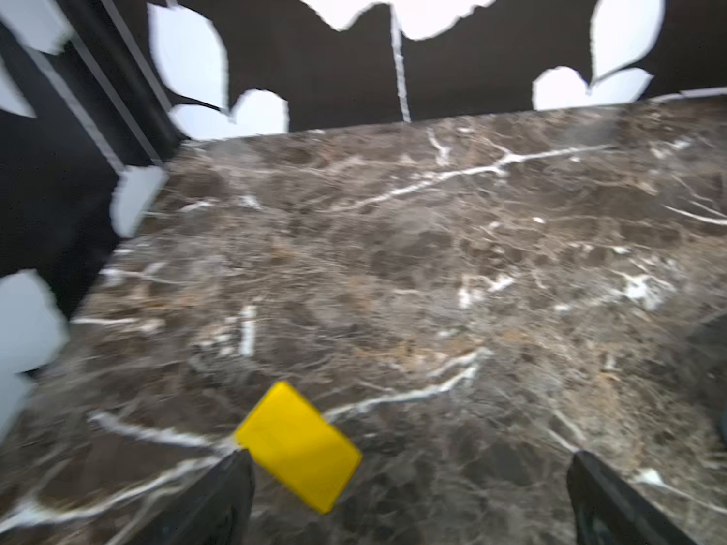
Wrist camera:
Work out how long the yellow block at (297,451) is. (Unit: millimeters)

58 mm

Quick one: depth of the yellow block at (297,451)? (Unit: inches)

5.9 in

